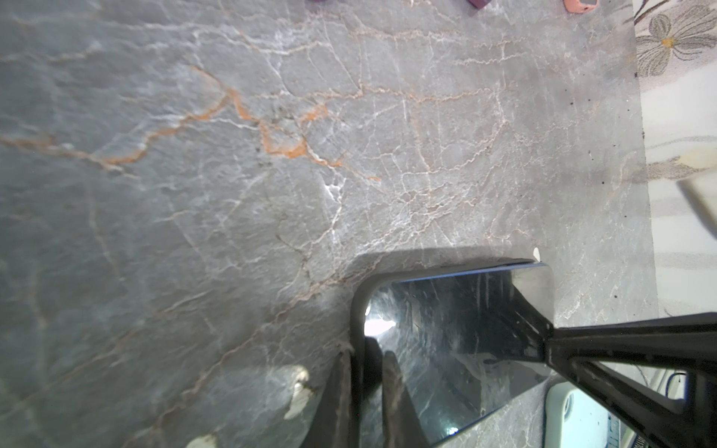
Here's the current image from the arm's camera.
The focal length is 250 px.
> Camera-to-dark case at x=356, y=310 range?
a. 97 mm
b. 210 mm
a.
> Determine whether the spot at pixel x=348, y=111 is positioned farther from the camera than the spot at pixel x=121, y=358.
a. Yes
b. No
a.
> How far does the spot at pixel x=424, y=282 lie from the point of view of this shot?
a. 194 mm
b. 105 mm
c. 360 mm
b.
